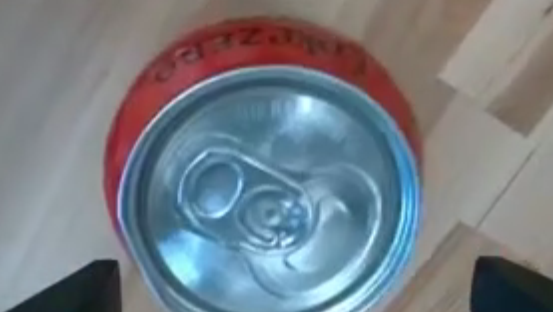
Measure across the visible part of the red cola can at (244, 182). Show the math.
Real size ≈ 5.8 cm
Endpoints: (104, 182), (420, 182)
Size in the image = 420 - 104 = 316 px
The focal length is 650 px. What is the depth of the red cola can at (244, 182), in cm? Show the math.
Depth = focal length × real size / size in the image = 650 × 5.8 / 316 = 11.9 cm
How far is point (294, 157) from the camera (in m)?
0.115
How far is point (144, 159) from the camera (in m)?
0.116
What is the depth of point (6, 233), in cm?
25.1
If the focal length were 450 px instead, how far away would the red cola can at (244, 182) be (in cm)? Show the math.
Depth = focal length × real size / size in the image = 450 × 5.8 / 316 = 8.3 cm
